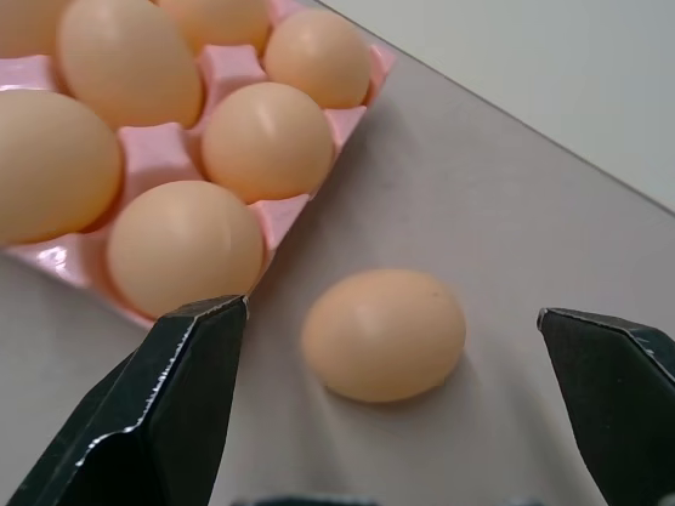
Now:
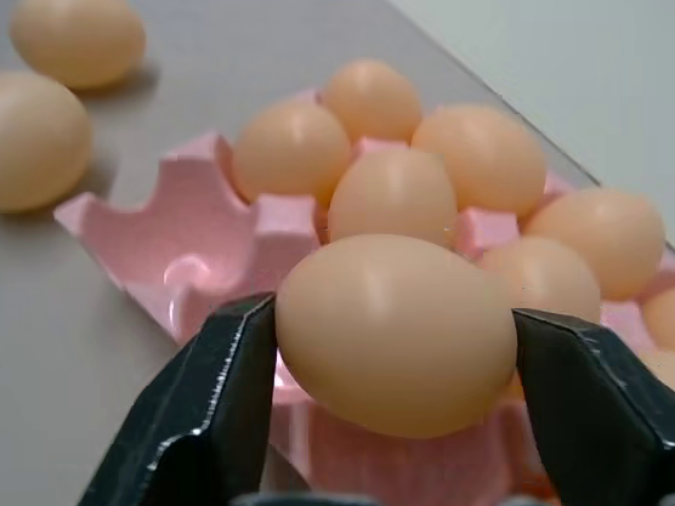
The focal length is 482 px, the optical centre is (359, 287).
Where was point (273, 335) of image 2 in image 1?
on the gripper
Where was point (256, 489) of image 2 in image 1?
on the gripper
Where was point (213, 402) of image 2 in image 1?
on the gripper
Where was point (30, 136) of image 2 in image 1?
out of view
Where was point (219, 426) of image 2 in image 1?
on the gripper
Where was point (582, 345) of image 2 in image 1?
on the gripper
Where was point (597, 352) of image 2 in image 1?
on the gripper
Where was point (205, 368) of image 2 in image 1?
on the gripper
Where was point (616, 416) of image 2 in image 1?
on the gripper
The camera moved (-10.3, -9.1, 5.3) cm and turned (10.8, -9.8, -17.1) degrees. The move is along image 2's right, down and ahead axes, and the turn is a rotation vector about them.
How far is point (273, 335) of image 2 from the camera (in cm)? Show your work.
Match in image 1: it moves with the camera, so can't triangulate
Depth by eye: about 9.7 cm
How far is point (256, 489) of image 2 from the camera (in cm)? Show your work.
Match in image 1: it moves with the camera, so can't triangulate
Depth by eye: about 7.8 cm
